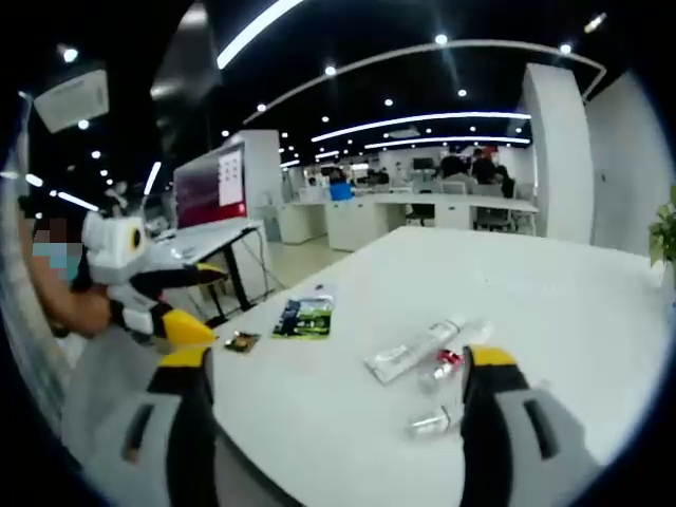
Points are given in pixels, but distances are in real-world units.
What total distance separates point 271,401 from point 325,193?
3.360 metres

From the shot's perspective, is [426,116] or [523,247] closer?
[523,247]

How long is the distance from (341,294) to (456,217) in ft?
6.726

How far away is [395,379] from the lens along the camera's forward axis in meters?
0.268

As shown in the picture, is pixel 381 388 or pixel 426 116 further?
pixel 426 116

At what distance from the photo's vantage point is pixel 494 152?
437.5 centimetres

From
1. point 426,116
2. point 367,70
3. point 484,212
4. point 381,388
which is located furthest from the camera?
point 426,116

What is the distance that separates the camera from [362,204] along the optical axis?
276.9 centimetres

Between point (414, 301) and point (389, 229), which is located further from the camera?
point (389, 229)

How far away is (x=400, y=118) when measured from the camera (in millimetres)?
4319

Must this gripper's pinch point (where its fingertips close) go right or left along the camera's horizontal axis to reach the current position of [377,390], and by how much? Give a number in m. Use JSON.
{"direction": "right", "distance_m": 0.042}

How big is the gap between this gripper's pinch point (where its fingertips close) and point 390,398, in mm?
183

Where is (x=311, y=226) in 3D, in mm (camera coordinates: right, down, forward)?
(-492, -456, 3951)

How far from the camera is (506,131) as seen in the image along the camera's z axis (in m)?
3.915

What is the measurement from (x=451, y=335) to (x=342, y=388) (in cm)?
18.9

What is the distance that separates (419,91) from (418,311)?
4.289m

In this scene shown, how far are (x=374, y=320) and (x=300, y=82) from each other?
3656mm

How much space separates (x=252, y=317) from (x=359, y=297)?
0.253 metres

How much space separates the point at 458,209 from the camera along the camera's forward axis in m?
2.065

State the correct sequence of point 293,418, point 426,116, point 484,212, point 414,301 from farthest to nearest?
point 426,116, point 484,212, point 414,301, point 293,418

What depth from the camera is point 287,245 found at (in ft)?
12.707

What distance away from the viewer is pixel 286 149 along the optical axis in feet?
16.830

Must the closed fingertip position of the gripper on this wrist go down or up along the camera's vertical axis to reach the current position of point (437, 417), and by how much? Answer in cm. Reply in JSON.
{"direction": "down", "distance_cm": 12.3}

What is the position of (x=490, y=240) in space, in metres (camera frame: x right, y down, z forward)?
(0.653, -0.050, 0.787)

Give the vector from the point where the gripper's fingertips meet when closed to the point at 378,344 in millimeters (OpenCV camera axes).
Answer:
(56, 101, 217)

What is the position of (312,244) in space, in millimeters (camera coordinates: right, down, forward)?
(-447, -126, 3756)

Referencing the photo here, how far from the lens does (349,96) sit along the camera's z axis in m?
3.459
